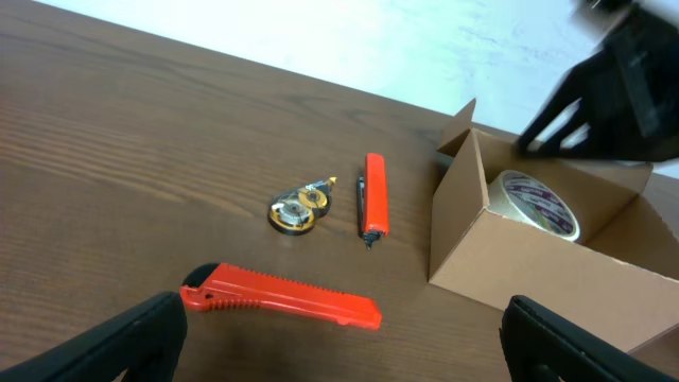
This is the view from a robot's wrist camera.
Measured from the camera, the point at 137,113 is 38.5 cm away.
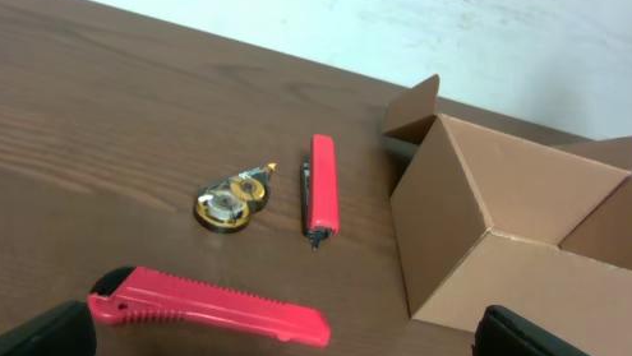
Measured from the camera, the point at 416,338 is 29.7 cm away.
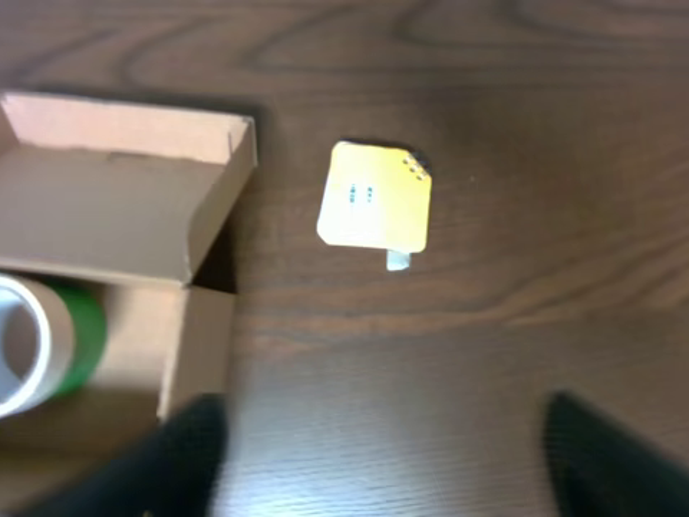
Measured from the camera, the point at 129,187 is 35.1 cm away.
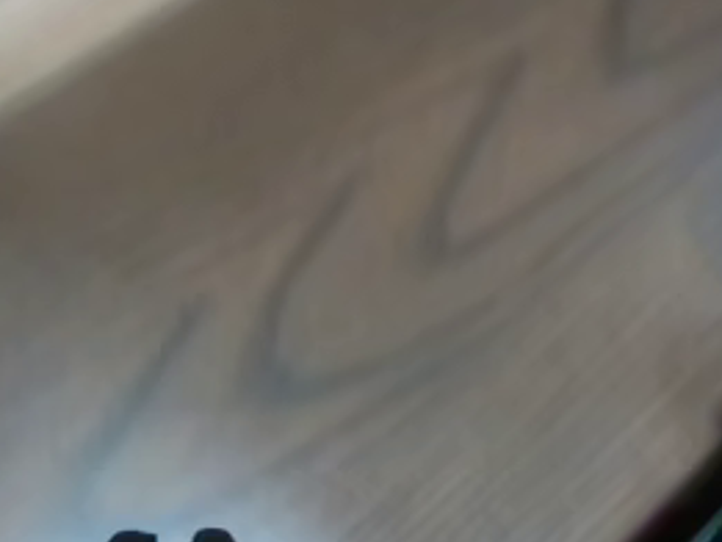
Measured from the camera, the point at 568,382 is 42.6 cm away.
